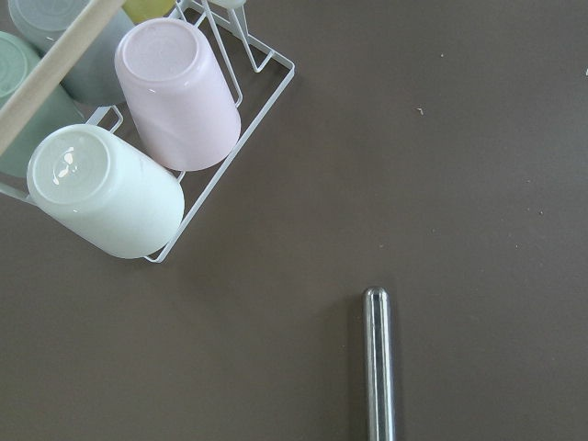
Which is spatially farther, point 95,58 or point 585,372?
point 585,372

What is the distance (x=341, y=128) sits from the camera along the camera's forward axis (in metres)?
0.417

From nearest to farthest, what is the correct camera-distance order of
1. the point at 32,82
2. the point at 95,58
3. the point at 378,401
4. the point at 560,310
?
the point at 32,82
the point at 95,58
the point at 378,401
the point at 560,310

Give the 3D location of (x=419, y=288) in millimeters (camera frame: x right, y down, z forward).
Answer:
(115, 60, 394)

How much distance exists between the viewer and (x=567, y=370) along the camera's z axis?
38.3 centimetres

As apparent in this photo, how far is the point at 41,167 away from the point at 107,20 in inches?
3.74

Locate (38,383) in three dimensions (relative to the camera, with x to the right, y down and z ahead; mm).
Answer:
(-228, 143, 378)

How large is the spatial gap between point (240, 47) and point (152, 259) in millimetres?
226

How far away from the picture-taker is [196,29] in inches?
10.15

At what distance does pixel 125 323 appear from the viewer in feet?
1.270

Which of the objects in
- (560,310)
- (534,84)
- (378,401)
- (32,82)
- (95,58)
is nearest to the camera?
(32,82)

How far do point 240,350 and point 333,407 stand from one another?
96 millimetres

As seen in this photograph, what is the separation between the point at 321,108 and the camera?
42.0 centimetres

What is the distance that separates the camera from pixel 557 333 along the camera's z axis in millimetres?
388

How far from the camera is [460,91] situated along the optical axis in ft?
1.388

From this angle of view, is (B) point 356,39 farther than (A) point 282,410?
Yes

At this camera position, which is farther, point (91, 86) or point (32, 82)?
point (91, 86)

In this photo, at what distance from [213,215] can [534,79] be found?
1.131ft

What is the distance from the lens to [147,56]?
251 mm

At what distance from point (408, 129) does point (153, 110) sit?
25.2cm

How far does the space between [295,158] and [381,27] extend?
0.164 meters

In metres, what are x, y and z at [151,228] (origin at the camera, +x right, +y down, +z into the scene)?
(-0.095, 0.004, 0.284)

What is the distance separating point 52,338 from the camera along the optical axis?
15.13 inches
